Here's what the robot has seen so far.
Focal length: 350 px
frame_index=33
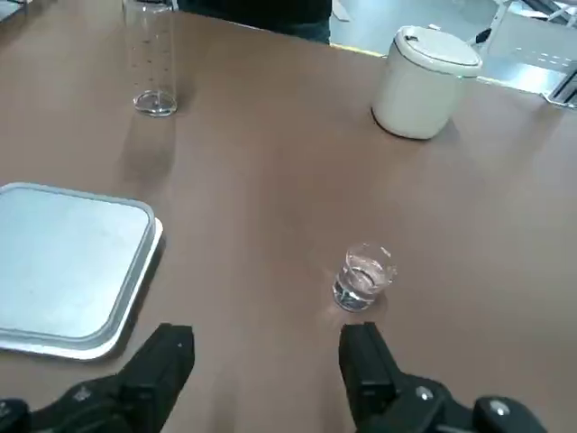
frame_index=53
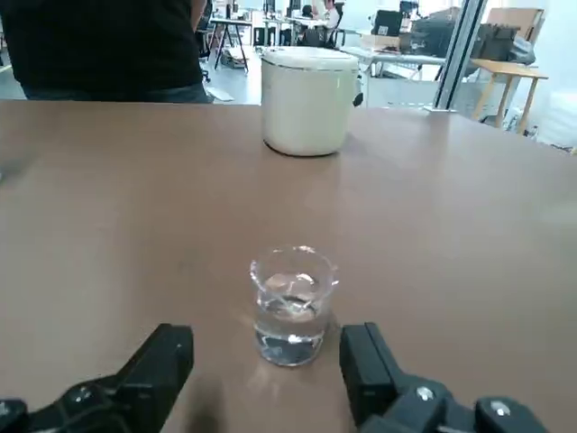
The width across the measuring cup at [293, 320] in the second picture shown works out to 0.044 m.
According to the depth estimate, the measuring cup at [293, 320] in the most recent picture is 0.196 m from the camera.
